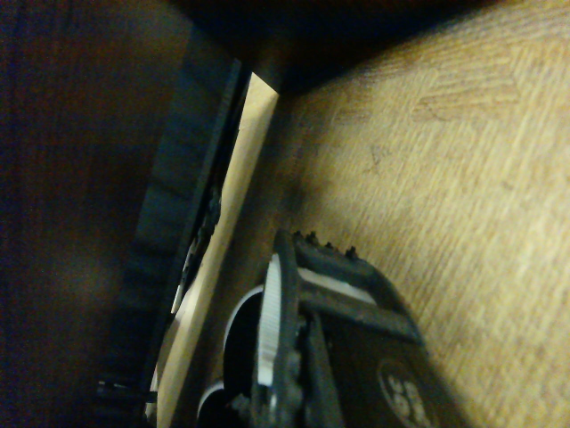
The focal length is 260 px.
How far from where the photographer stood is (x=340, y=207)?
4.08 inches

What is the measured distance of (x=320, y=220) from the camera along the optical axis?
0.376 ft

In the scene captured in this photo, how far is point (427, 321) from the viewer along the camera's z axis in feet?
0.20

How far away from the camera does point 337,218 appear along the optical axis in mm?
104

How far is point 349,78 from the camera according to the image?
0.419 ft

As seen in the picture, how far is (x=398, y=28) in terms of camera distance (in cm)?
10.1
